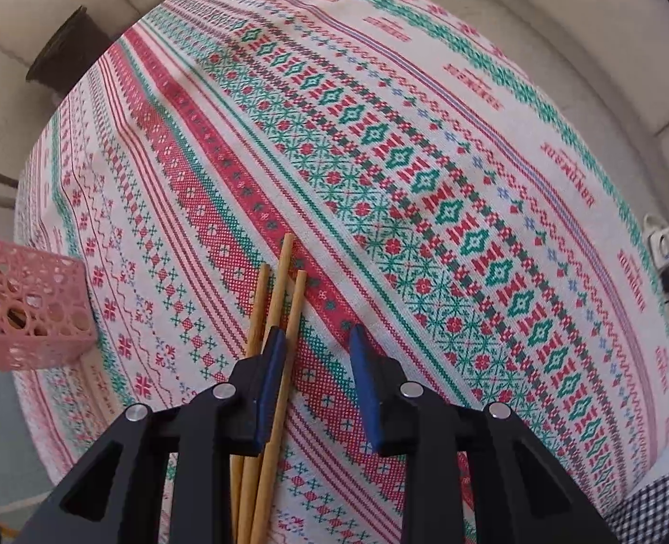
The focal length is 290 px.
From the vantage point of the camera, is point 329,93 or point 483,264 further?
point 329,93

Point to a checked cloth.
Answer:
(646, 507)

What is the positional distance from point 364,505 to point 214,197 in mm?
180

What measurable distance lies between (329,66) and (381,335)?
5.94 inches

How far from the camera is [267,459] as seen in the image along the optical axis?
120 millimetres

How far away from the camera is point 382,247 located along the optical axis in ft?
0.415

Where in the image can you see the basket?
(31, 311)

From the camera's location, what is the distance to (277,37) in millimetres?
152

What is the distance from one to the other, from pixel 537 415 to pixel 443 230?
102mm

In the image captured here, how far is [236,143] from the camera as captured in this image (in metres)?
0.145

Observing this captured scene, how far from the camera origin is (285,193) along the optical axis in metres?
0.138

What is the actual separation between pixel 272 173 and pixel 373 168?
0.166 ft

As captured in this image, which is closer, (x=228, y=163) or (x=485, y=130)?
(x=485, y=130)

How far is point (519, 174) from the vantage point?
117 mm

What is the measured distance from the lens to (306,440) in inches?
4.81

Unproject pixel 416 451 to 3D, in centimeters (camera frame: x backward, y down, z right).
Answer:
(-5.6, 4.1, 1.9)

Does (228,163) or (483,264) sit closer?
(483,264)

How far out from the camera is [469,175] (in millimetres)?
122

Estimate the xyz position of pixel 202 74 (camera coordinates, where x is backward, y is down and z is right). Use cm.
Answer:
(-15.4, -13.7, -8.9)

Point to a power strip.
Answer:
[660, 244]
